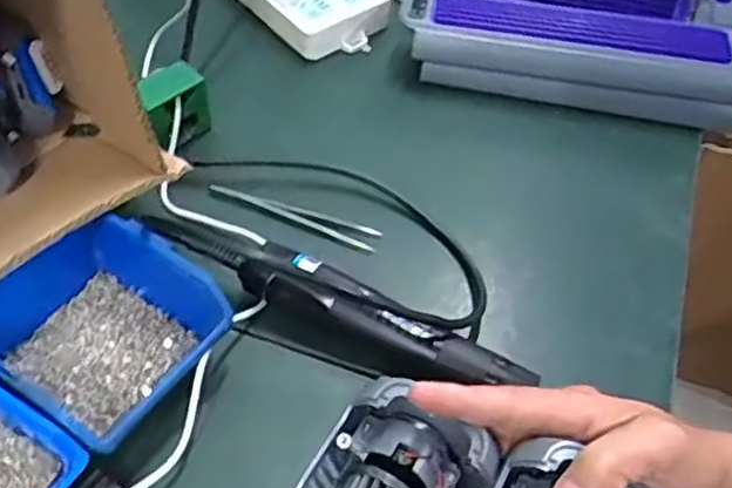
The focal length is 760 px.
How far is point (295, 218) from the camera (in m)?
0.555
